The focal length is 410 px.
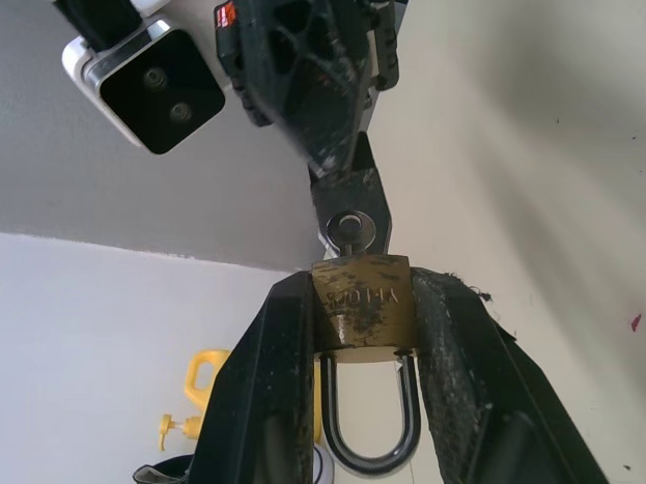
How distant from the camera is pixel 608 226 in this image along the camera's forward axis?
0.561 ft

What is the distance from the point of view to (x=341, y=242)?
0.11 m

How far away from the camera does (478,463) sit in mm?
62

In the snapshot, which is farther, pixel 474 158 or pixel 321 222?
pixel 474 158

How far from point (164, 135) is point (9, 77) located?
0.58m

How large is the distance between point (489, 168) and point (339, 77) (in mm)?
222

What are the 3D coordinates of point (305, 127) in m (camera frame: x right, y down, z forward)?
(-0.004, -0.026, 0.094)

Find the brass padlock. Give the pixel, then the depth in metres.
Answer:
(363, 309), 0.089 metres

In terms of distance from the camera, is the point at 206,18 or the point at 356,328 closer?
the point at 356,328

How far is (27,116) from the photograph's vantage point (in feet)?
2.02

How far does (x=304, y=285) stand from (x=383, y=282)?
1.8cm

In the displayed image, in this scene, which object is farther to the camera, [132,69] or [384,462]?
[132,69]

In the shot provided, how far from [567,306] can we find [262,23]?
17.8cm

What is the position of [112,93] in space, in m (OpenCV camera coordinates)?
(-0.074, -0.052, 0.143)

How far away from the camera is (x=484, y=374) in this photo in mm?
61

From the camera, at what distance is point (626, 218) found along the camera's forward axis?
16.3cm

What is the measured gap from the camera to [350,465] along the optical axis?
0.09 meters

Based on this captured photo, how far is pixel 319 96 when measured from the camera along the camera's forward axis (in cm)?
9.1
